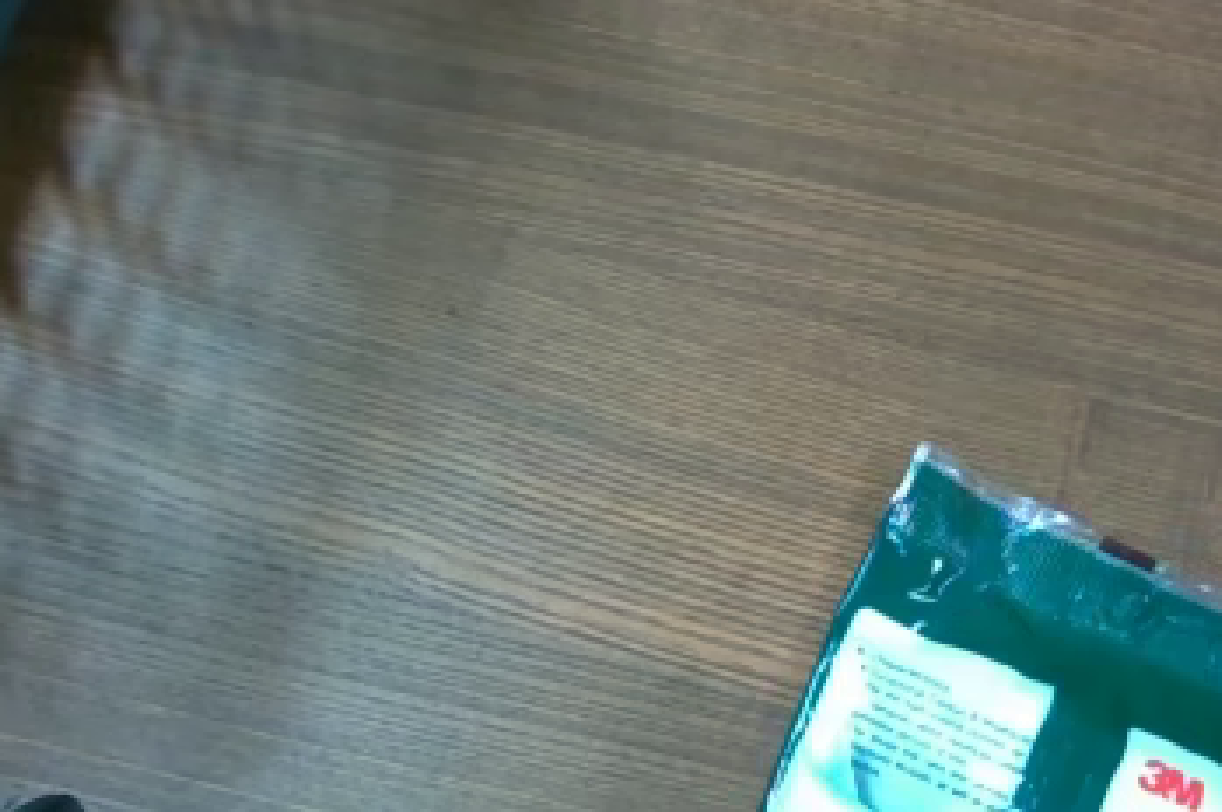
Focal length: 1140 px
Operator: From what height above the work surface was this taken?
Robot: ~11.5 inches
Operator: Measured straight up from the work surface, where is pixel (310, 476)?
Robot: ~0.0 inches
